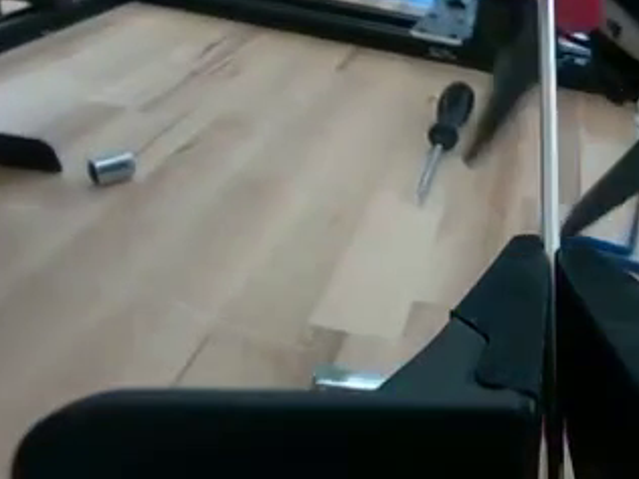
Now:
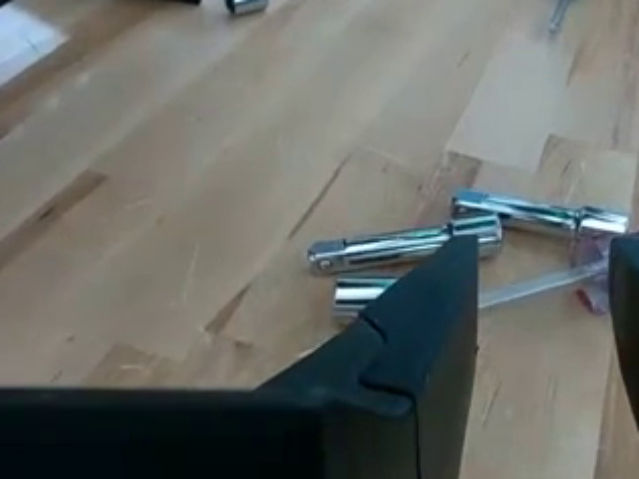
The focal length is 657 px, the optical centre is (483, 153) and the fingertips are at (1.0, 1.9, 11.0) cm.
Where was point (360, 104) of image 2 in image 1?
[226, 275]
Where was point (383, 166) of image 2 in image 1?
[244, 345]
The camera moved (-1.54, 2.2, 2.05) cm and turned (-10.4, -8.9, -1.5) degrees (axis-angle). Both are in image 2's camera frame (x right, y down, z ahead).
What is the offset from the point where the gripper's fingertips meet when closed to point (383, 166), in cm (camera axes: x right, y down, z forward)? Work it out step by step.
In image 1: (244, 345)
Lens distortion: small
Without the rotation = (244, 345) rotated by (10.4, 8.9, 1.5) degrees = (357, 211)
Parallax in y = 211 - 166 = 45 px
Pixels from centre = 211 - 153 = 58 px
Depth = (focal length * move down - pixels from centre * move ahead) / parallax = (657 * 2.2 - 58 * 2.05) / 45 = (1445.4 - 118.9) / 45 = 1326.5 / 45 = 29.5 cm
Right of the camera = (x - centre x) * depth / focal length = (383 - 483) * 29.5 / 657 = -4.5 cm
Down from the camera = (y - centre y) * depth / focal length = (166 - 153) * 29.5 / 657 = 0.6 cm
Offset = (right, down, depth) - fingertips = (-4.5, 0.6, 29.5) - (1.0, 1.9, 11.0) = (-5.5, -1.3, 18.5) cm
Between the fingers? no
